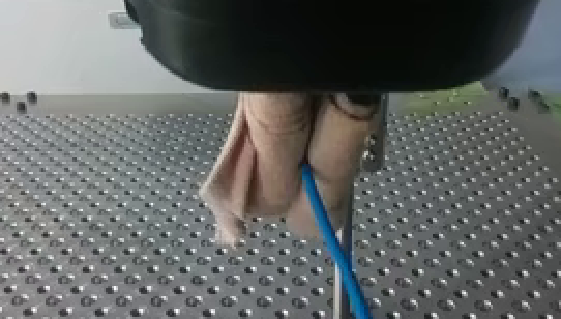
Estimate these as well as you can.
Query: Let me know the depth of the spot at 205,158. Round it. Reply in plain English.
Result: From the viewpoint of this photo, the spot at 205,158 is 0.53m away.
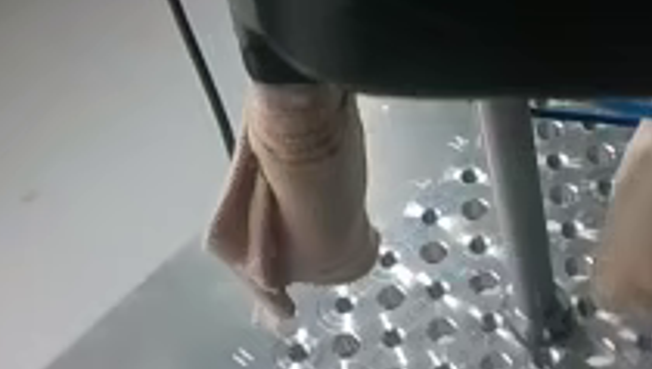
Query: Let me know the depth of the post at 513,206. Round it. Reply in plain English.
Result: From the viewpoint of this photo, the post at 513,206 is 0.22m away.
